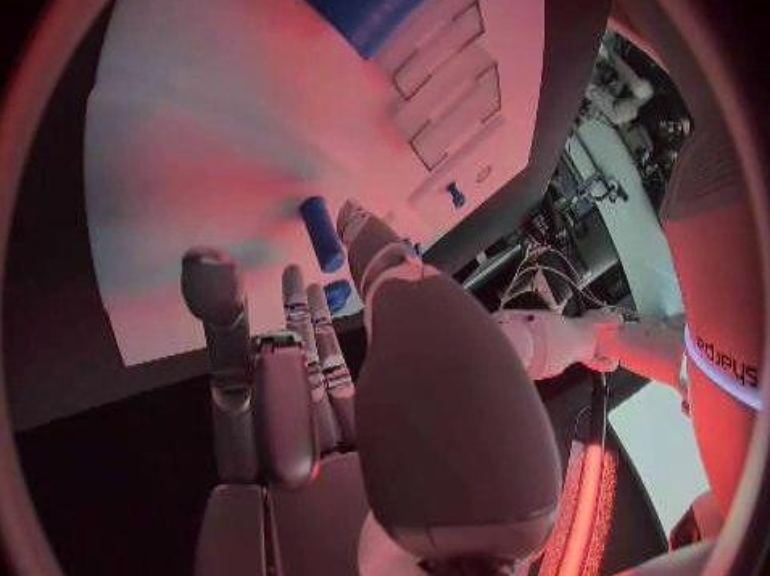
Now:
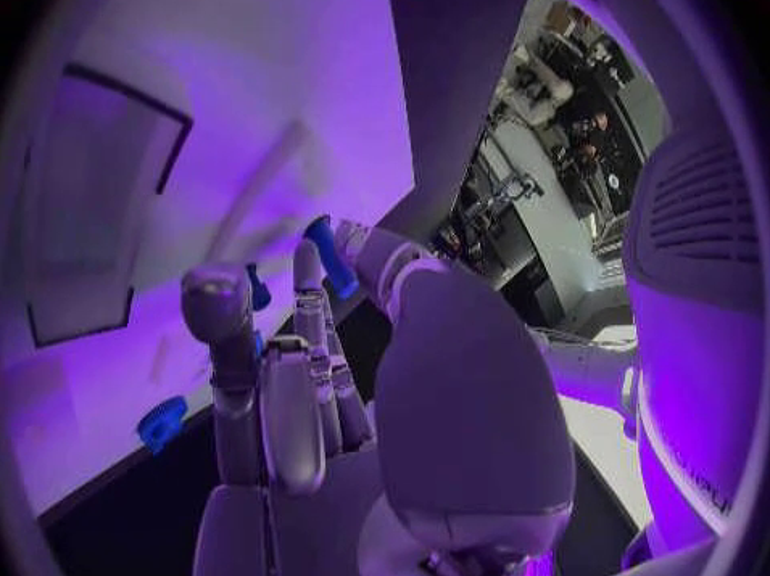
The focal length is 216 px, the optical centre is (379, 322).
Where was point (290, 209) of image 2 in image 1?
[478, 159]
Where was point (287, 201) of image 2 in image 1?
[480, 154]
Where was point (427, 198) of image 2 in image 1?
[529, 179]
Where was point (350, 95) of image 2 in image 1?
[517, 109]
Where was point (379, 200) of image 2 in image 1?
[507, 171]
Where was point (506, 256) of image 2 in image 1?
[588, 258]
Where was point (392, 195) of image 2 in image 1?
[514, 170]
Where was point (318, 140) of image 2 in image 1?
[500, 127]
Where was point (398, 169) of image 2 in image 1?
[522, 152]
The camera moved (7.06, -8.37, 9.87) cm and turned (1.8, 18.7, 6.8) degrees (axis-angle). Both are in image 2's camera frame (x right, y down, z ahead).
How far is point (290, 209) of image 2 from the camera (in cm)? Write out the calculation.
In image 1: (478, 159)
Lens distortion: too large to triangulate
Depth ≈ 10.8 cm
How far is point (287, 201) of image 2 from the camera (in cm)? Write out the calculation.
In image 1: (480, 154)
Lens distortion: too large to triangulate
Depth ≈ 10.1 cm
